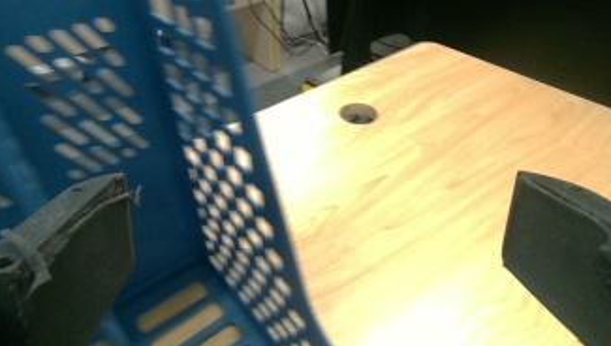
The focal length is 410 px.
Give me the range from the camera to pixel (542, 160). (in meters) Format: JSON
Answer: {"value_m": 0.463}
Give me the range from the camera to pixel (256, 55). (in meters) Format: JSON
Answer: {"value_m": 1.903}
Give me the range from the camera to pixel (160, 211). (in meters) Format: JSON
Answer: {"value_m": 0.285}
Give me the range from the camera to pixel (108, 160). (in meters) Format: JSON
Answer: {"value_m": 0.238}
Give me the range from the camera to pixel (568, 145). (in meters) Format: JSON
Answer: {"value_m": 0.484}
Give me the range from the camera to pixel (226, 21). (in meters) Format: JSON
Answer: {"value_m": 0.145}
